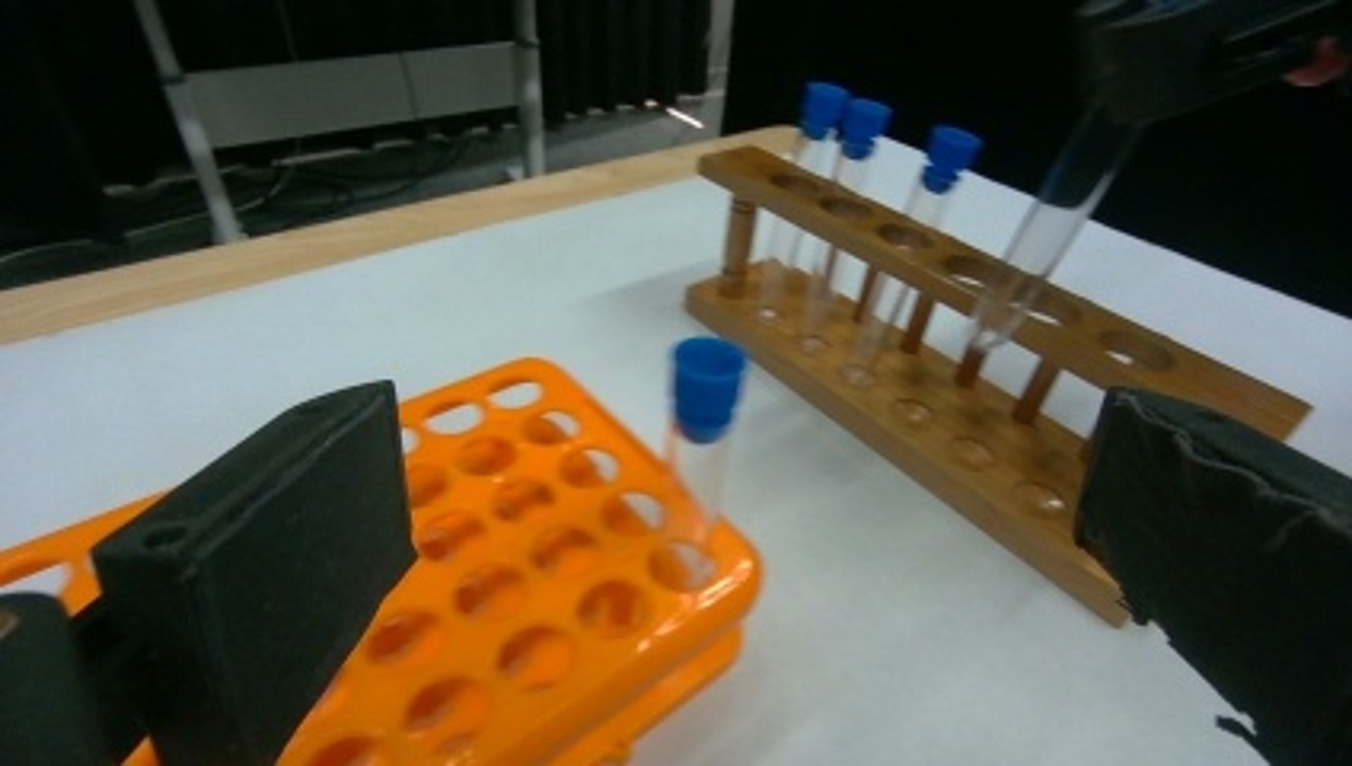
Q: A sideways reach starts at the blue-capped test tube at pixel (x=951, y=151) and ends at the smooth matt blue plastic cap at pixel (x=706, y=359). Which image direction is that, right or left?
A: Left
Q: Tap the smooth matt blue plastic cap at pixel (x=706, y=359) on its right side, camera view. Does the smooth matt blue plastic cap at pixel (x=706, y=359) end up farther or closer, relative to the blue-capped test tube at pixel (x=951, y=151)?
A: Farther
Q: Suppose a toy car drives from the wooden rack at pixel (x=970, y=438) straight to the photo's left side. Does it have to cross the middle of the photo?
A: Yes
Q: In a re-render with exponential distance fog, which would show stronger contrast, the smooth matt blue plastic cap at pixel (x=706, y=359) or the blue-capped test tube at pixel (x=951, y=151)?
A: The smooth matt blue plastic cap
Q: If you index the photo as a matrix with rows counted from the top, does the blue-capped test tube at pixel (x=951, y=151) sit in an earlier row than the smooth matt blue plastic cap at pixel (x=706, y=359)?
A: Yes
